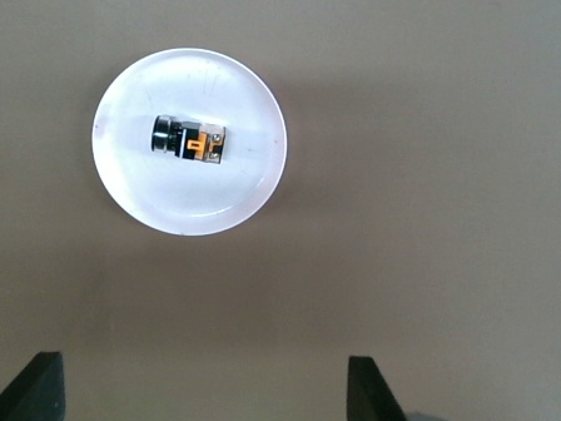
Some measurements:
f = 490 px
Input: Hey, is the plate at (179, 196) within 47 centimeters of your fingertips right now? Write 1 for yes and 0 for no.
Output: 1
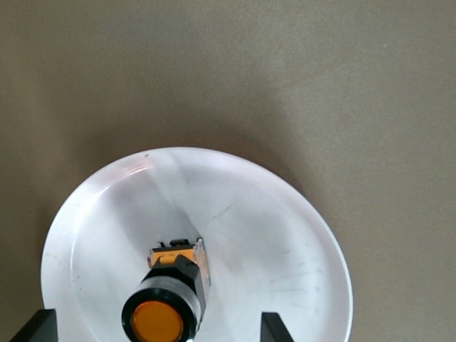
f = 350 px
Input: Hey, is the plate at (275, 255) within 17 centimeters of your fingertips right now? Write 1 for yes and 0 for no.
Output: 1
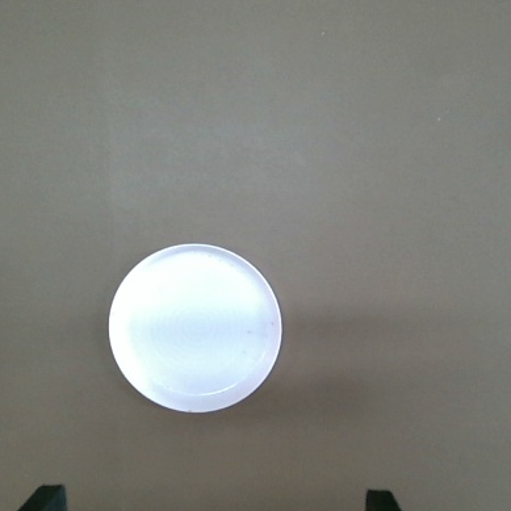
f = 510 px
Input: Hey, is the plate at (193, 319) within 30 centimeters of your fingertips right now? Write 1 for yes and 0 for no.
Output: 0
